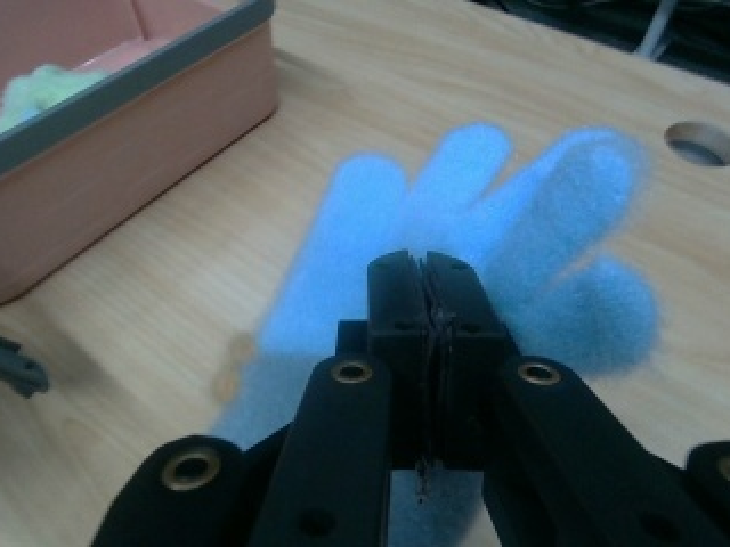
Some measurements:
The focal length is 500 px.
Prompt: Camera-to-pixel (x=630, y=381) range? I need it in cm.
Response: 24.1 cm

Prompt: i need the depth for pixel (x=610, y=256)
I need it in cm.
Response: 28.6 cm

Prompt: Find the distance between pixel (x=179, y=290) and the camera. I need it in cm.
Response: 27.8 cm

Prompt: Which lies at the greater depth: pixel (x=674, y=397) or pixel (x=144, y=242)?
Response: pixel (x=144, y=242)

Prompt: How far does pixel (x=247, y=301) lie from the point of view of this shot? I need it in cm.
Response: 27.3 cm

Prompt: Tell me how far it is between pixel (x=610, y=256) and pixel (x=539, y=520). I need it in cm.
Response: 25.7 cm

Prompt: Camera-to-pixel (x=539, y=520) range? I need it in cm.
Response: 6.3 cm

